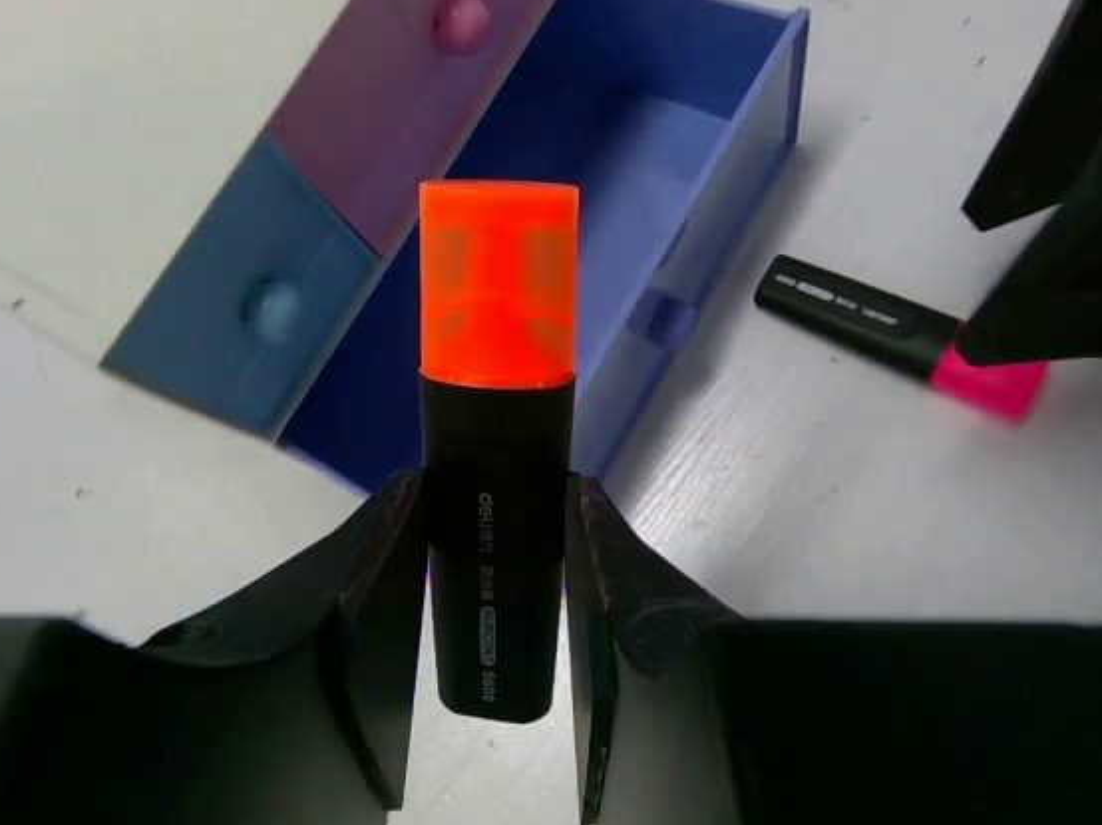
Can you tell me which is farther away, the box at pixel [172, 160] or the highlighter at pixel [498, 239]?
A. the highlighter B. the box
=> B.
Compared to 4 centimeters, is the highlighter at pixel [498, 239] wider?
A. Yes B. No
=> B.
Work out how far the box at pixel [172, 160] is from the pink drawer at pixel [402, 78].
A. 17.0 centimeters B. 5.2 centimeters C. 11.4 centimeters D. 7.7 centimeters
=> D.
